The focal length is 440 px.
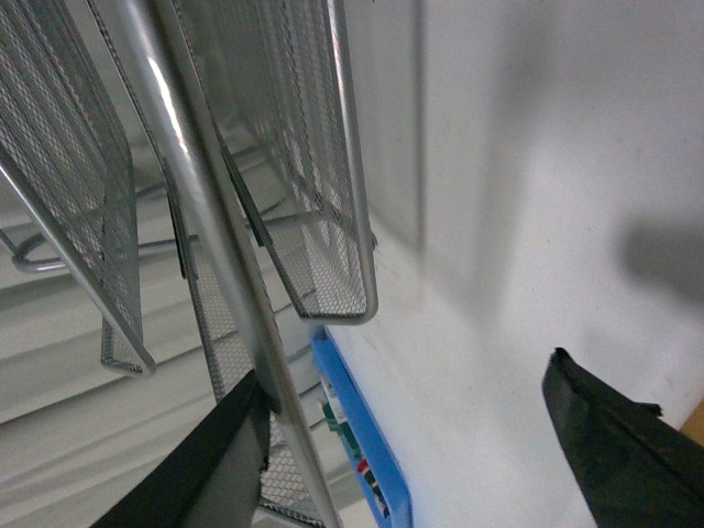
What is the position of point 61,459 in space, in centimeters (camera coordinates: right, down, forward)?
(-43.4, 28.3, 64.5)

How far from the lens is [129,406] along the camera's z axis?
650mm

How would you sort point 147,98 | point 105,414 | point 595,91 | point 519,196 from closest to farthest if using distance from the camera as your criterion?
point 147,98, point 595,91, point 519,196, point 105,414

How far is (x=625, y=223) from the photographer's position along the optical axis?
0.119m

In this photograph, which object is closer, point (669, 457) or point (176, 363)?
point (669, 457)

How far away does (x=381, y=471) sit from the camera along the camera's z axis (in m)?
0.564

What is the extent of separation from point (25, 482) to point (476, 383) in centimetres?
72.2

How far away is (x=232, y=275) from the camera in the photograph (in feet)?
0.233

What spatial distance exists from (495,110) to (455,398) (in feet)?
0.637

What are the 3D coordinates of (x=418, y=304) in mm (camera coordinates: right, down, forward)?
(43, 23, 286)

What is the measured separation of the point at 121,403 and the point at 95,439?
7.5cm

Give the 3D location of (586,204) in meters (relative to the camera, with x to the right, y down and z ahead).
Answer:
(0.069, -0.019, 0.129)

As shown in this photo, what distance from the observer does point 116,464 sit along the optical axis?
0.711m

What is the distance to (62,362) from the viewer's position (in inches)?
22.07

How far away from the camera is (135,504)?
6.3 centimetres

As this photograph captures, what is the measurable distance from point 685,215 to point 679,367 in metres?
0.046

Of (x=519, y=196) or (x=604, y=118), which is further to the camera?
(x=519, y=196)

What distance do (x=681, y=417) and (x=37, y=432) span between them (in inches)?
28.90

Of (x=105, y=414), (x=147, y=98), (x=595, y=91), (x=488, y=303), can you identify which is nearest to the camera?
(x=147, y=98)

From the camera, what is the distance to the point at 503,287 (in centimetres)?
18.7

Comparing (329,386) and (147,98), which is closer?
(147,98)

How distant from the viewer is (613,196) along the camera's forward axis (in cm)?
11.9

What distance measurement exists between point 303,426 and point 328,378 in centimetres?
61.6
